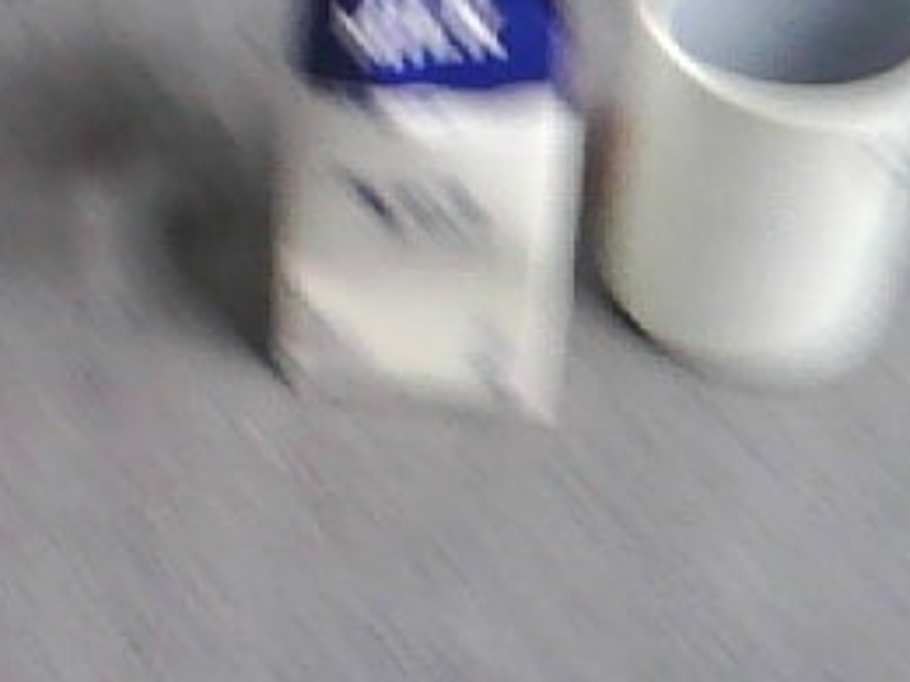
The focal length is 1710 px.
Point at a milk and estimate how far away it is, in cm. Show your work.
Location: (435, 71)
Endpoints: (300, 37), (569, 55)
Apparent size = √((569 − 300)² + (55 − 37)²) = 270 px
Physical size ≈ 6.4 cm
Distance from the camera = focal length × physical size ÷ apparent size = 1710 × 6.4 ÷ 270 = 40.5 cm
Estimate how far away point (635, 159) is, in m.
0.488
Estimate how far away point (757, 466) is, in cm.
47.0
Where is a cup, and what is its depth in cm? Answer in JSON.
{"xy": [782, 141], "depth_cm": 43.8}
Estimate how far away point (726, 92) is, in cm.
44.0
